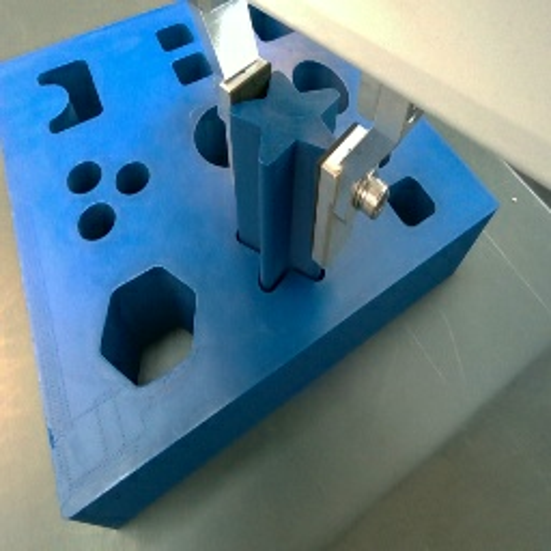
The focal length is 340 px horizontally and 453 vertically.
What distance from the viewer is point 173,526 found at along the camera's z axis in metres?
0.156

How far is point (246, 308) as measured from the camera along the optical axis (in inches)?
5.93

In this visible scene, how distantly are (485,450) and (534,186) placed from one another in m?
0.168

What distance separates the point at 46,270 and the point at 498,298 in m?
0.258

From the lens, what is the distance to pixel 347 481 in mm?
165

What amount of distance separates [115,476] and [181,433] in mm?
26

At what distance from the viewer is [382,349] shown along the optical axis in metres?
0.194

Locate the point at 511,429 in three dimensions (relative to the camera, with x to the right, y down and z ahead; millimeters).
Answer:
(128, 61, 176)

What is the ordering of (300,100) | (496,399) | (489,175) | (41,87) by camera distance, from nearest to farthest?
(300,100)
(496,399)
(41,87)
(489,175)

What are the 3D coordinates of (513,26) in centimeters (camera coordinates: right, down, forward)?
(4.5, -3.5, 6.2)

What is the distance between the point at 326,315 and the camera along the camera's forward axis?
0.493 feet

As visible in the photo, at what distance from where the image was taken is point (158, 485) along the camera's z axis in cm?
14.7

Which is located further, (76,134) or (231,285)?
(76,134)

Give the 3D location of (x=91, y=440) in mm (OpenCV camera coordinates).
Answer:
(-67, 47, 126)

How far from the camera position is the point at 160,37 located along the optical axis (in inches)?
9.58

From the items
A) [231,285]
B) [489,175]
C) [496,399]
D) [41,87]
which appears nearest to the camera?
[231,285]

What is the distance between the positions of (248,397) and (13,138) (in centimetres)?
17.7

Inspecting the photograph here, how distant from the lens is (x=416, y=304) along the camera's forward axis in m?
0.207

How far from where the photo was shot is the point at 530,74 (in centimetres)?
6.1

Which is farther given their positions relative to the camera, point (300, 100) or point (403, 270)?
point (403, 270)

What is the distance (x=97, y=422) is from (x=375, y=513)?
127 millimetres

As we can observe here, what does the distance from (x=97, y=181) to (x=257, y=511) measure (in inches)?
6.26

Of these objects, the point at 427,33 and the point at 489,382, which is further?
the point at 489,382
